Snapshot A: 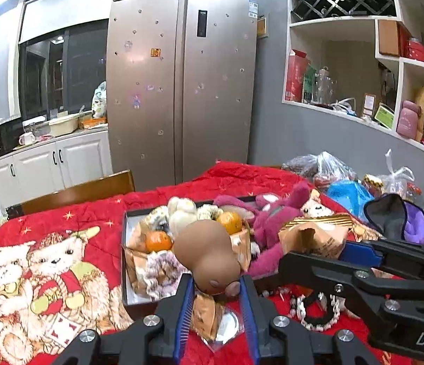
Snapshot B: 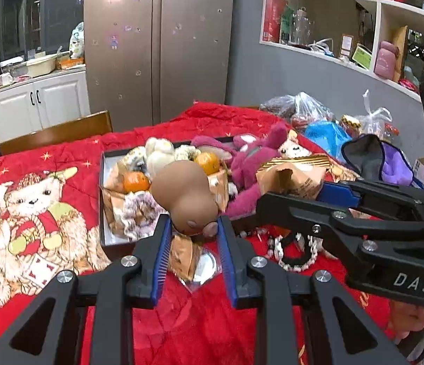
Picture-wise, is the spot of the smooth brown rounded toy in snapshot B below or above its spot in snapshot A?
above
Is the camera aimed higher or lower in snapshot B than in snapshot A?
lower
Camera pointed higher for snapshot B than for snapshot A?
no
